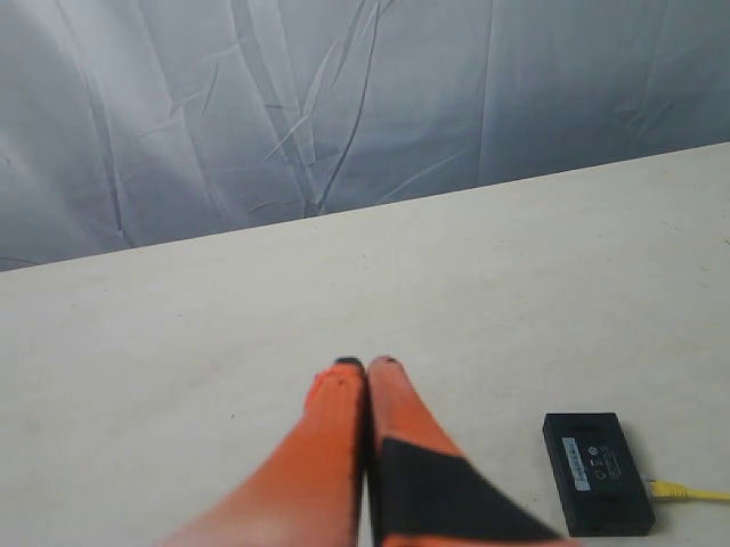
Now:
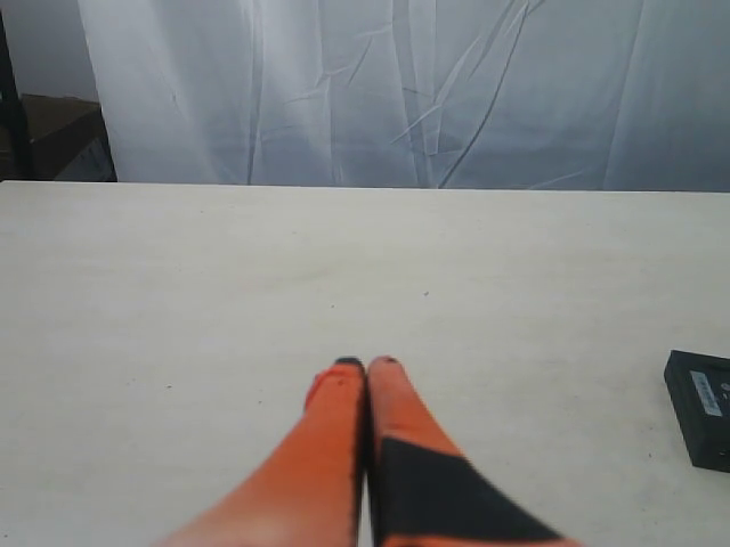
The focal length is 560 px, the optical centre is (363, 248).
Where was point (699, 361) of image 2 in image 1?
[570, 423]
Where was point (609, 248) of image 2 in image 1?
[488, 270]
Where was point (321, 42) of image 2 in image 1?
[163, 73]
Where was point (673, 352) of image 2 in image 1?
[547, 415]
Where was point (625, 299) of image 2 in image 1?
[505, 336]
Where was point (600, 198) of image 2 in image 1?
[476, 200]
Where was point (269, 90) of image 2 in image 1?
[118, 130]
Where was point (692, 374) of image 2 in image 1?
[564, 441]
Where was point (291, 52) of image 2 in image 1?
[132, 88]
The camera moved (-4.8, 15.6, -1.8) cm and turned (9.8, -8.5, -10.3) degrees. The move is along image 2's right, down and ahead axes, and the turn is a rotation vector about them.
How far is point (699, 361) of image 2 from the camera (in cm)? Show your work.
Match in image 1: (570, 423)
Lens distortion: small
Corrected for the turn = (570, 423) rotated by (-9.8, 8.5, 10.3) degrees = (642, 601)
Shift in y = 601 - 361 = 240 px
Pixels from centre = 601 - 248 = 353 px
Depth = (focal length * move down - pixels from centre * move ahead) / shift = (560 * 15.6 - 353 * (-1.8)) / 240 = (8736 - (-635.4)) / 240 = 9371.4 / 240 = 39.0 cm
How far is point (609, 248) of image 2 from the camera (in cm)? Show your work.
Match in image 1: (488, 270)
Lens distortion: small
Corrected for the turn = (488, 270) rotated by (-9.8, 8.5, 10.3) degrees = (568, 402)
Shift in y = 402 - 248 = 154 px
Pixels from centre = 402 - 248 = 154 px
Depth = (focal length * move down - pixels from centre * move ahead) / shift = (560 * 15.6 - 154 * (-1.8)) / 154 = (8736 - (-277.2)) / 154 = 9013.2 / 154 = 58.5 cm
